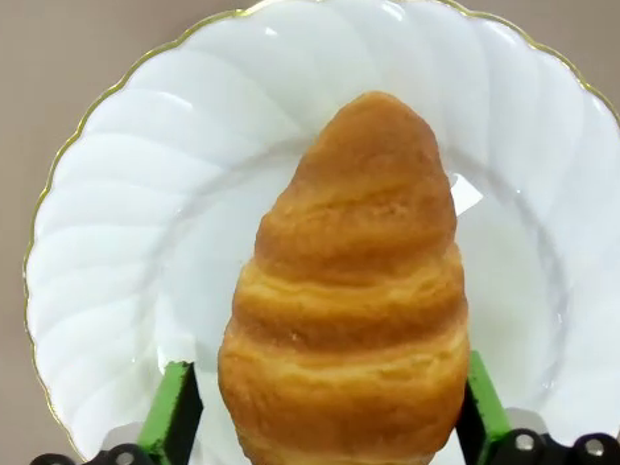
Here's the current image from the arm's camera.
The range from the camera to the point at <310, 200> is 11.1 centimetres.
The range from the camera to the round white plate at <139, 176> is 12.9 centimetres.
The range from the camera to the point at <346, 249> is 10.5 centimetres.
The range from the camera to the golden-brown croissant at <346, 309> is 10.4 centimetres.
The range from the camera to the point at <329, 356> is 10.5 centimetres.
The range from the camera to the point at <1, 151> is 13.9 centimetres.
